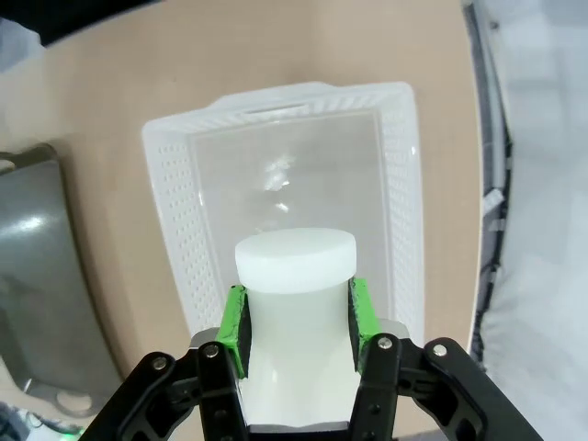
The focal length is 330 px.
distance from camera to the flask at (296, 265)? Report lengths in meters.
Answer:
The depth is 0.122 m.
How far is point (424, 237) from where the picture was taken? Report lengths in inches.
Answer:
It's 13.1 in away.
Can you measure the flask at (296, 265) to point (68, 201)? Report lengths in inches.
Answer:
approx 13.6 in
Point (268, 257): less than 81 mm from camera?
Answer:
No.
